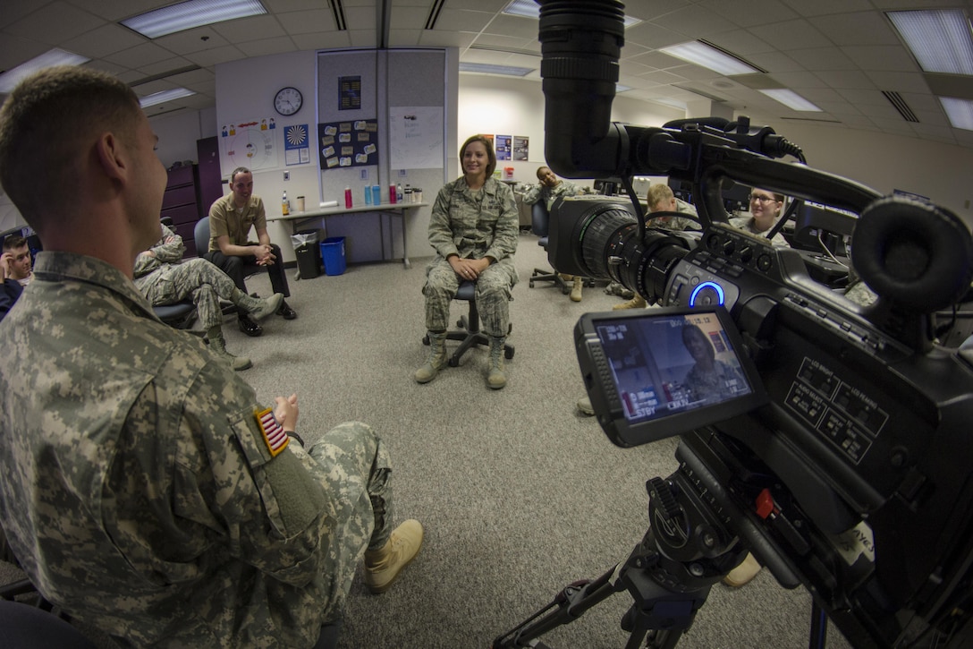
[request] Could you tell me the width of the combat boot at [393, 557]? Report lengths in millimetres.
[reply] 117 millimetres.
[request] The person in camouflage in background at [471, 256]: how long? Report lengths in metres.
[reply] 1.200 metres.
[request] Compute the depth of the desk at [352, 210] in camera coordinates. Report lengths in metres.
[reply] 3.905 metres.
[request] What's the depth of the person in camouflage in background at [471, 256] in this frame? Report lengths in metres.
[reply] 2.485 metres.
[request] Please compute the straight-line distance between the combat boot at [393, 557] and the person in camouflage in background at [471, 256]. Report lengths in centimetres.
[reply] 149.7 centimetres.
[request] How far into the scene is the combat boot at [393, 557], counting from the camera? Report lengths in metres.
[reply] 1.368 metres.
